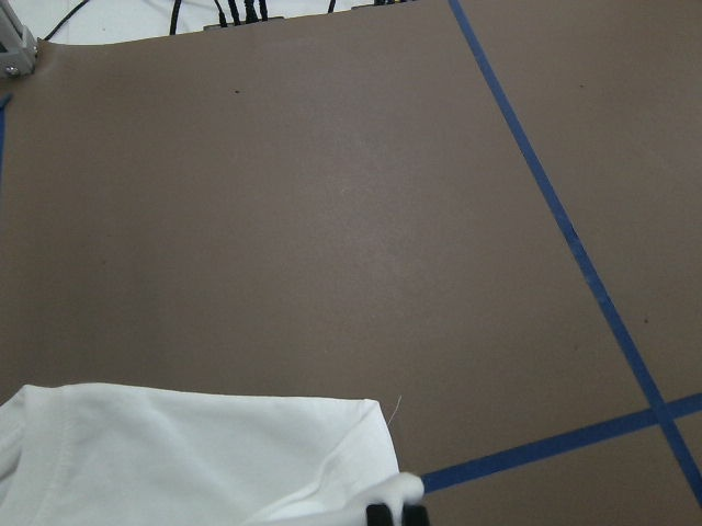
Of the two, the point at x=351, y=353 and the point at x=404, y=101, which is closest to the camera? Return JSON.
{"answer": "point at x=351, y=353"}
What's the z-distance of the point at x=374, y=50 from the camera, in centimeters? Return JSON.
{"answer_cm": 44.7}
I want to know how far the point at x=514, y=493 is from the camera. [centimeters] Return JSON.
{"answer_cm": 28.8}
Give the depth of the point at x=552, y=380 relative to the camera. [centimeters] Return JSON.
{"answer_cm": 31.8}
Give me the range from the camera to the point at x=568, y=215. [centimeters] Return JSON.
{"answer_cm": 37.6}
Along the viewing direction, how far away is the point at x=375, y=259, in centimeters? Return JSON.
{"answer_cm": 35.2}
